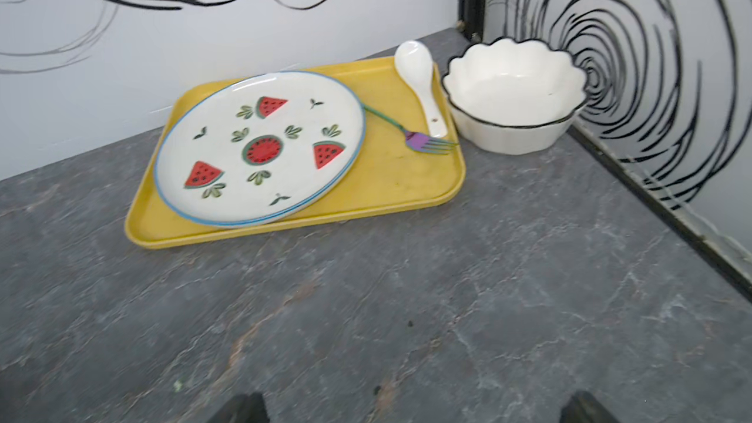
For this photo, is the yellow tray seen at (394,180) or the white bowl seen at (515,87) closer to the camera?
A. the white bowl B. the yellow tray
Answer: B
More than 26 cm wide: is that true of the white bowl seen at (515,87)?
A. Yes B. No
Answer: B
